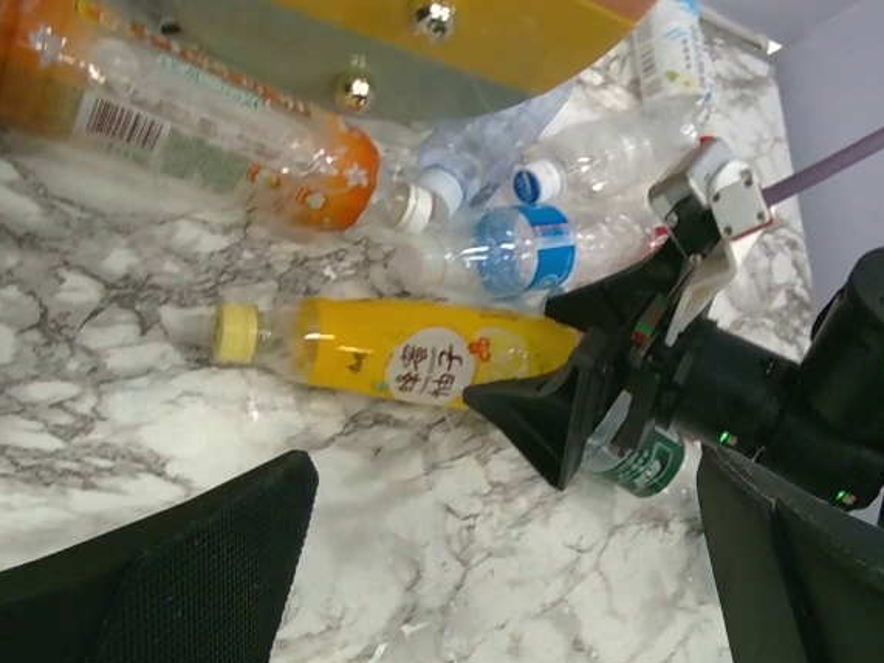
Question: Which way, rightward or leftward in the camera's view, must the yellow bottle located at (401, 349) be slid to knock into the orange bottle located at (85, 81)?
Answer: leftward

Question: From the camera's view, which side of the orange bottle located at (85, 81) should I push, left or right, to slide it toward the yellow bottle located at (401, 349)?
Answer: left

